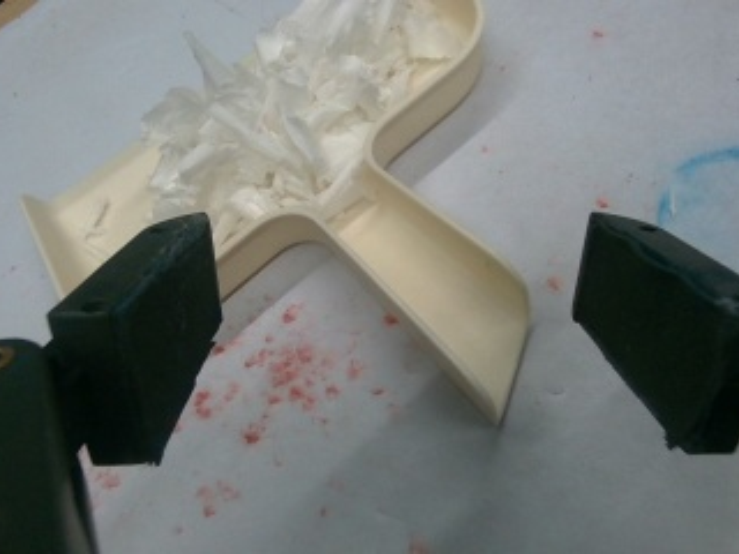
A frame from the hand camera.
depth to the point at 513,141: 16.4 cm
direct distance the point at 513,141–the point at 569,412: 8.8 cm
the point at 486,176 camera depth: 16.1 cm
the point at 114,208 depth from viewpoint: 20.5 cm
